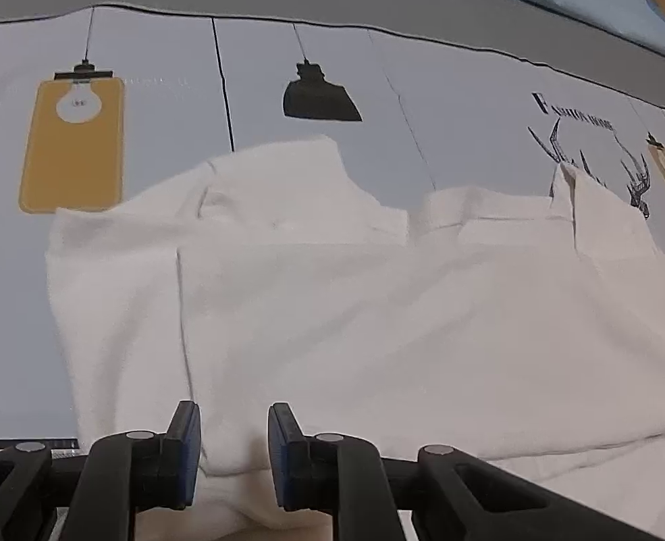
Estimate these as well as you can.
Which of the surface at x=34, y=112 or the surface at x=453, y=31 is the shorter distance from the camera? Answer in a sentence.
The surface at x=34, y=112 is closer.

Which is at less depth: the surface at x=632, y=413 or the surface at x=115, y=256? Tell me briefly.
the surface at x=115, y=256

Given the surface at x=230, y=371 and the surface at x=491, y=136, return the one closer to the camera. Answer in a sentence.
That's the surface at x=230, y=371.

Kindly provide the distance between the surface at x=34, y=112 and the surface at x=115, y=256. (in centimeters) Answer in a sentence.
I get 14 cm.

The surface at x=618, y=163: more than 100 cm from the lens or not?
No.

